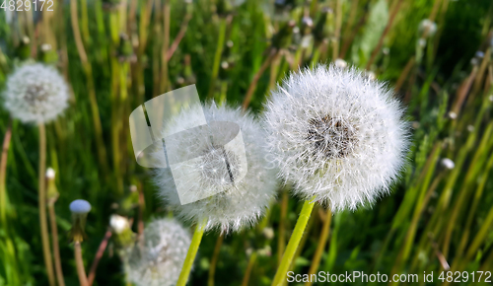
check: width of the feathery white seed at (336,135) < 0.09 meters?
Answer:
yes
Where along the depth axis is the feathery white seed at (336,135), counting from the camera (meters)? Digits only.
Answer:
0.195
